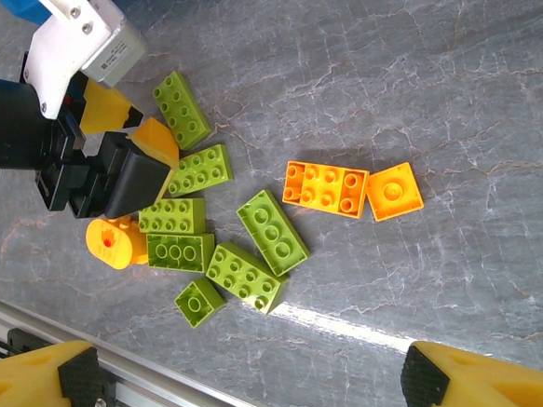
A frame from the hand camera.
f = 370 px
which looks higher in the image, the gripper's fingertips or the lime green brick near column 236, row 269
the lime green brick near column 236, row 269
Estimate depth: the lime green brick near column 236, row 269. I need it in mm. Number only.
298
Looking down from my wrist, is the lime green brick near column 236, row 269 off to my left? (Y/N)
Y
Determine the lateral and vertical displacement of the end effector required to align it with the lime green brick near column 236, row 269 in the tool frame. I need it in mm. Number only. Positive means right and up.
(-11, -94)
